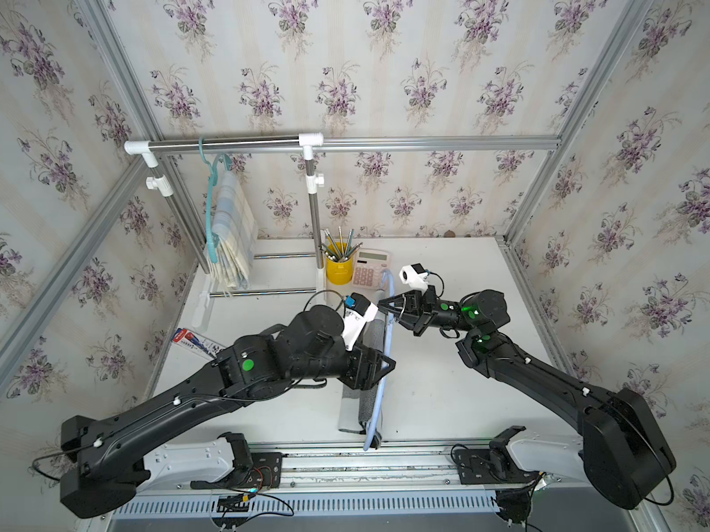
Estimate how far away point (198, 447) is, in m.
0.577
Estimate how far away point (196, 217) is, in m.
1.170
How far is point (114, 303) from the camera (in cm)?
81.2
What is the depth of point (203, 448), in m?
0.584
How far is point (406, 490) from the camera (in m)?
0.723
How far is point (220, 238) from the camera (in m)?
0.778
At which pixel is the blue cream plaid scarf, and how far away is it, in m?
(235, 234), 0.849 m
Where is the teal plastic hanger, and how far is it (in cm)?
(214, 239), 77.5 cm
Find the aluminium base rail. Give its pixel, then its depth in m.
(369, 478), 0.736 m
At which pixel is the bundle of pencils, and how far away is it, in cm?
(340, 249), 106.9 cm
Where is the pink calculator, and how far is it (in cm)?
(368, 264), 112.1 cm
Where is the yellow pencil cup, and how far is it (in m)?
(337, 273), 1.035 m
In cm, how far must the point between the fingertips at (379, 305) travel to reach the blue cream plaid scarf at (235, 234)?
44.3
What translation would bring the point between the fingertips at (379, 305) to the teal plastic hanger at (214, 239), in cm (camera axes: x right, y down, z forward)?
-37.9, -14.4, 13.6
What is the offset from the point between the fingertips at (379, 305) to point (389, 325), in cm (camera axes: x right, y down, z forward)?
1.8, 3.4, -2.3
